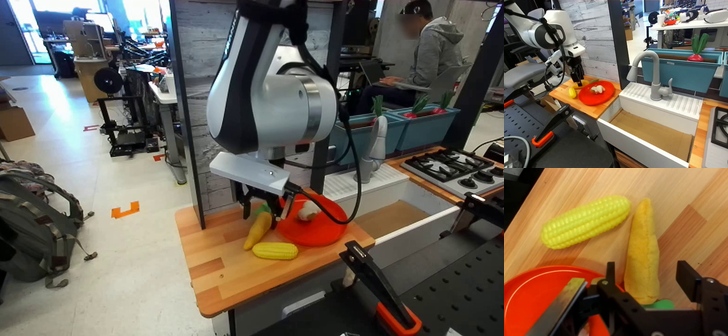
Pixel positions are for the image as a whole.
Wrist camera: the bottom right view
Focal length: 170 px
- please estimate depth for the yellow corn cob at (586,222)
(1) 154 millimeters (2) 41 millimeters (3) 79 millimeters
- (1)
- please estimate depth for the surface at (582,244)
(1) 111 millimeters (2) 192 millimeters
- (2)
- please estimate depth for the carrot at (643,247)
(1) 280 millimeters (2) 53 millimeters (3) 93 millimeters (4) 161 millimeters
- (4)
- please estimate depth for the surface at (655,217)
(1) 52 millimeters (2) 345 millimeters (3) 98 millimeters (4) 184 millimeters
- (4)
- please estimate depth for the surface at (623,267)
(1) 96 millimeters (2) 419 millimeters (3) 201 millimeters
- (3)
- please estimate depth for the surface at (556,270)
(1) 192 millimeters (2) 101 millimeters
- (1)
